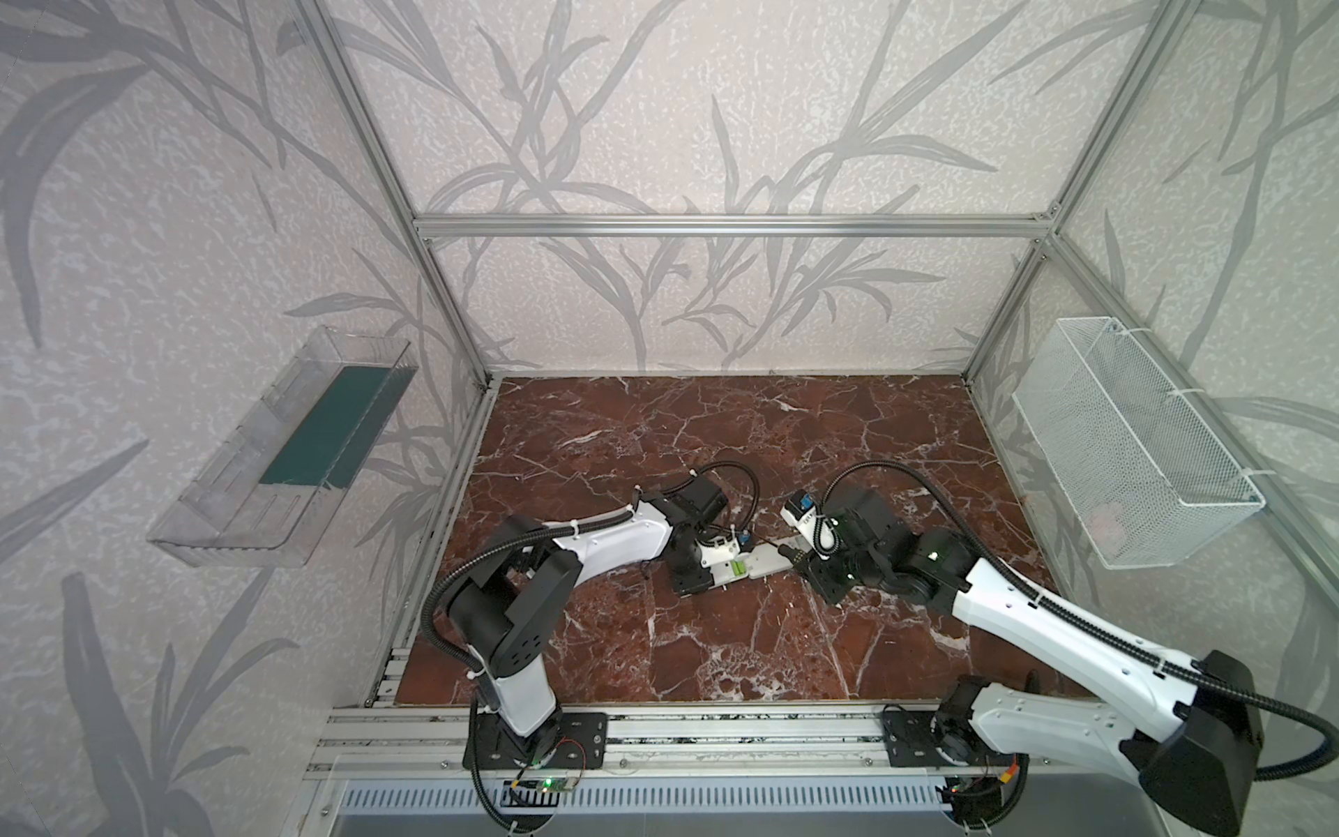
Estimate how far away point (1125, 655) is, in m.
0.436
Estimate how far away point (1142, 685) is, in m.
0.422
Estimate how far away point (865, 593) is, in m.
0.907
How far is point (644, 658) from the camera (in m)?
0.836
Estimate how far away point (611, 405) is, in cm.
119.8
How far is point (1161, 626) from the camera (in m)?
0.776
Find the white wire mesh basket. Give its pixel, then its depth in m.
(1142, 474), 0.651 m
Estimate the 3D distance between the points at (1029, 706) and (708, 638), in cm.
45.4
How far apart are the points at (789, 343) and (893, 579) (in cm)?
76.4
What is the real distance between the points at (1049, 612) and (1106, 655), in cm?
5.0
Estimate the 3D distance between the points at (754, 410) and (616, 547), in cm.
66.5
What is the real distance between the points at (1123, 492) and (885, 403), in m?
0.483
